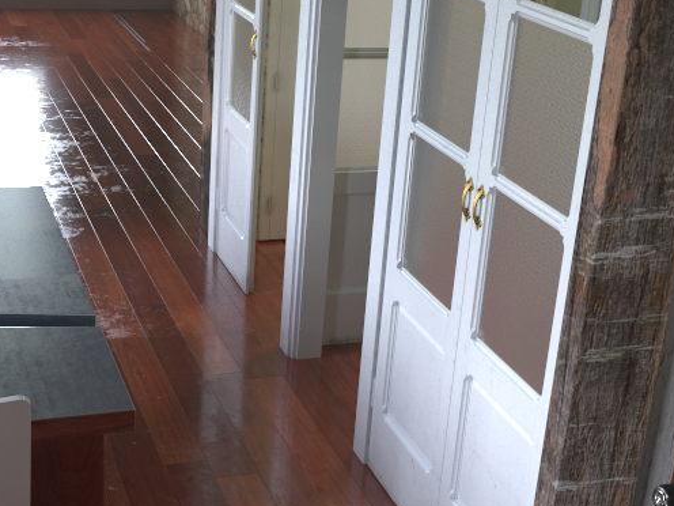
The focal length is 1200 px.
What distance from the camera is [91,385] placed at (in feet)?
9.58

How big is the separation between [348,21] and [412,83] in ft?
3.23

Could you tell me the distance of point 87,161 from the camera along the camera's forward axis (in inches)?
269

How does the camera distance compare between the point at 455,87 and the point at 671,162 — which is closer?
the point at 671,162

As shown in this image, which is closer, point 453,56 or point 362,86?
point 453,56

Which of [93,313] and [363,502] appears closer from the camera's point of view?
[93,313]

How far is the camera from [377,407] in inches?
151

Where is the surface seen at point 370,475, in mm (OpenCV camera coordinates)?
(107, 719, 3888)

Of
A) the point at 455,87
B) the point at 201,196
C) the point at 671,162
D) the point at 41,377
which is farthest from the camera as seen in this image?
the point at 201,196

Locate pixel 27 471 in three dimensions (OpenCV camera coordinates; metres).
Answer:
(-0.63, 0.44, 2.42)

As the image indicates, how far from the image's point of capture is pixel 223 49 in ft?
17.4

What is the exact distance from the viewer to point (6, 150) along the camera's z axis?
693 centimetres

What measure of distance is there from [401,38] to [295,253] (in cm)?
126

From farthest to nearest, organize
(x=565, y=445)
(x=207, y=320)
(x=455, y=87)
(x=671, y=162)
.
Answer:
(x=207, y=320) > (x=455, y=87) > (x=565, y=445) > (x=671, y=162)

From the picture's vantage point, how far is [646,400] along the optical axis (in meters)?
2.26

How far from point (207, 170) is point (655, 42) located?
12.9 ft

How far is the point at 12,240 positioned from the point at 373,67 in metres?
1.47

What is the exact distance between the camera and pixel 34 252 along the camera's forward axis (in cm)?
371

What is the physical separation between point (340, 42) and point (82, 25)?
270 inches

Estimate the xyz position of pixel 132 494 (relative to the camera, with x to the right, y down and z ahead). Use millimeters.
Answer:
(-630, 742, 3674)

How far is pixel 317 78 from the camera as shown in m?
4.25

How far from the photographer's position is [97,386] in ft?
9.56

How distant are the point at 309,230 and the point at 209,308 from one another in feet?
2.58
